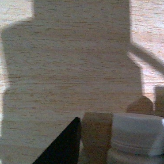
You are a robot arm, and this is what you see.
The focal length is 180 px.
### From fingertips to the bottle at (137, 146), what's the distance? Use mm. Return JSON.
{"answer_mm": 22}

